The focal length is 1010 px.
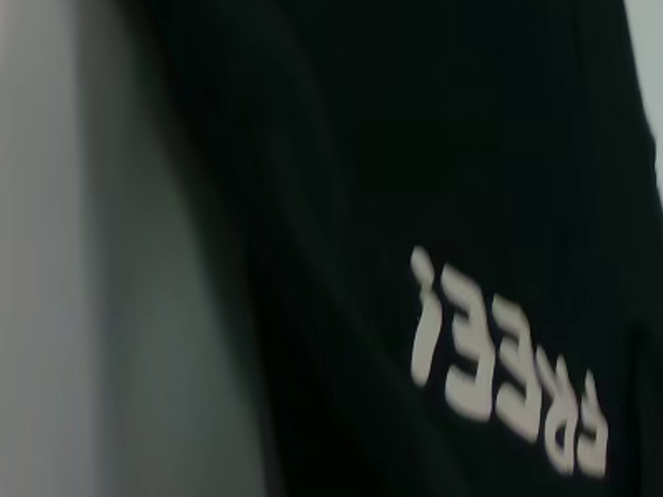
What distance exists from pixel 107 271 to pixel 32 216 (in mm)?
21

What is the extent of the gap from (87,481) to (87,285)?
0.136 ft

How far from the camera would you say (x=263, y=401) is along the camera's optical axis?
25.7 centimetres

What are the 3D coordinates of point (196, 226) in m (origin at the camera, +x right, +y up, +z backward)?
(-0.033, 0.005, -0.250)

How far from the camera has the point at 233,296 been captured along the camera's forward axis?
255mm

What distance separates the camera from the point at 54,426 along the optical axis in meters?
0.20

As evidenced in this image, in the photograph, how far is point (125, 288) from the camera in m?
0.22

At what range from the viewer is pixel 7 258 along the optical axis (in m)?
0.20

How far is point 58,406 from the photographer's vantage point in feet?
0.66

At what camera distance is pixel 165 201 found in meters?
0.24

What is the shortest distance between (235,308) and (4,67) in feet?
0.26

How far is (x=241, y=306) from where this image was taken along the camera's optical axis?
257mm

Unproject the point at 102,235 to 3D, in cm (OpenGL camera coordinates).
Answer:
(-5.0, 0.3, -22.3)

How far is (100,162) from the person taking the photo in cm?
22.9

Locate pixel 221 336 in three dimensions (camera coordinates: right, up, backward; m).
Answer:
(-0.027, -0.022, -0.247)
